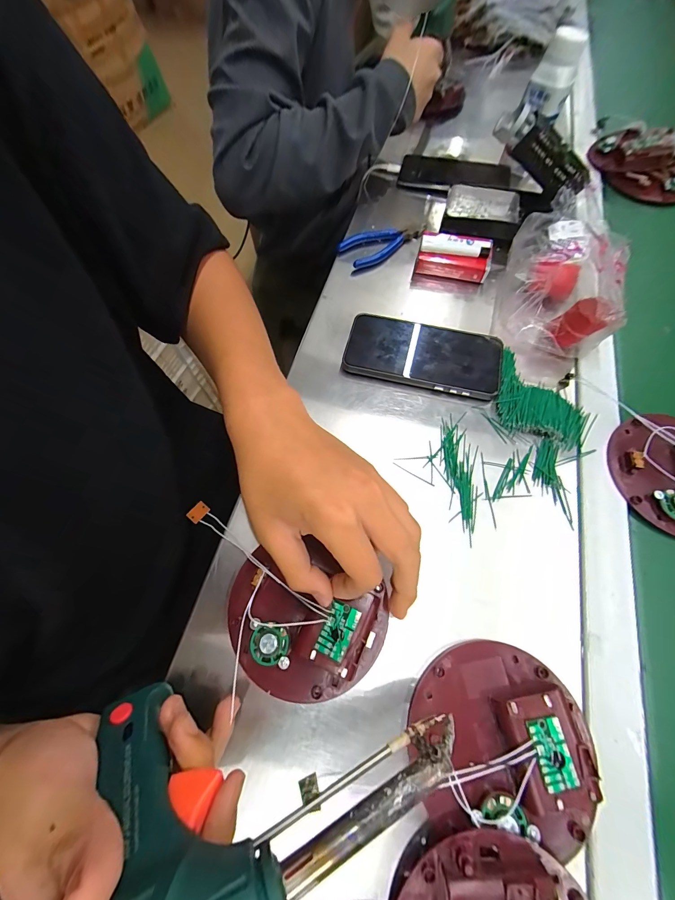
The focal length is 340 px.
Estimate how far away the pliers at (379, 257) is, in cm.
44.1
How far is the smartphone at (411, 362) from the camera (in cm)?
36.2
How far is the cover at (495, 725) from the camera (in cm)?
22.1
